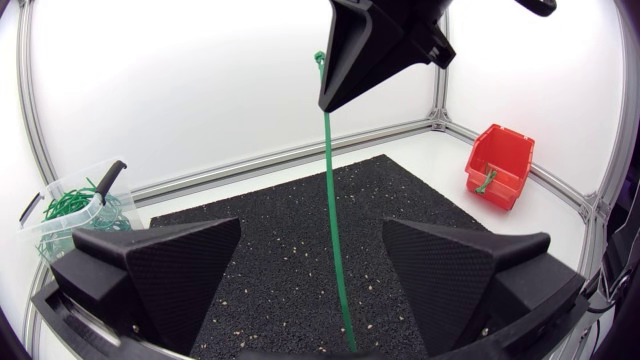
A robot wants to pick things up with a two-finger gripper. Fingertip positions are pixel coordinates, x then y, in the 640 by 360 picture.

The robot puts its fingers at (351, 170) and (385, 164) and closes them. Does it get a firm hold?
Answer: No

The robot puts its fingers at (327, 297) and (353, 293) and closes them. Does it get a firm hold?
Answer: Yes

